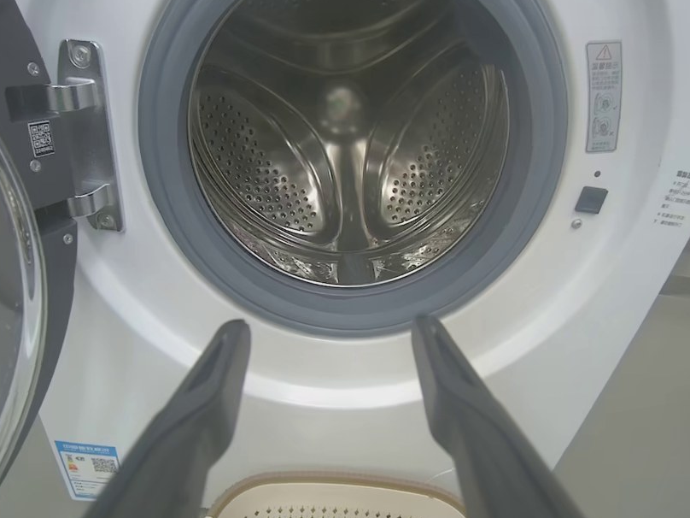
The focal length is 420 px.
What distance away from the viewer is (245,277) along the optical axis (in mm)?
386

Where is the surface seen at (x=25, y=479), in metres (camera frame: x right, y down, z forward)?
(-0.419, 0.288, 0.519)

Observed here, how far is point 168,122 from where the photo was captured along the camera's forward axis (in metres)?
0.318

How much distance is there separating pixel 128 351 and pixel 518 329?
37.7 centimetres

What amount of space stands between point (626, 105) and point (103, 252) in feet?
1.456

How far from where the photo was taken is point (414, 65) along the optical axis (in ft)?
2.077

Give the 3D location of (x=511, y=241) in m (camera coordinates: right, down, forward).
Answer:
(0.148, -0.015, 0.374)

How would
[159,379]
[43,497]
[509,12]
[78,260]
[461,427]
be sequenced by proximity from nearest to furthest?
1. [461,427]
2. [509,12]
3. [78,260]
4. [159,379]
5. [43,497]

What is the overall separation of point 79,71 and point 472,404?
341mm

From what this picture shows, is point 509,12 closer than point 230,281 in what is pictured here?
Yes

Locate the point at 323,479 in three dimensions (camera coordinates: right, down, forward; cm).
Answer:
(-2.3, 24.4, 44.9)

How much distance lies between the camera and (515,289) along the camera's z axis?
0.399 meters

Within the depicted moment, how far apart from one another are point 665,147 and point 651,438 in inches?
27.01

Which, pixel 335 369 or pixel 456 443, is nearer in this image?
pixel 456 443

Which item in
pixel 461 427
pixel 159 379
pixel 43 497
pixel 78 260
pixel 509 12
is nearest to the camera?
pixel 461 427

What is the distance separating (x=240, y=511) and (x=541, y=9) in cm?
52.4

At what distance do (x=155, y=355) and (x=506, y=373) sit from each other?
34.5 cm

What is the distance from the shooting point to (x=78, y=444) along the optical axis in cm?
44.2

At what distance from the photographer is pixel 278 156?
26.71 inches

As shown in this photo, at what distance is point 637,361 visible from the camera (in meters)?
0.977

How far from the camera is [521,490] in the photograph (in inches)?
2.37

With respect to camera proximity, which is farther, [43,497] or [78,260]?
[43,497]

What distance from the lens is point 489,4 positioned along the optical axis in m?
0.292
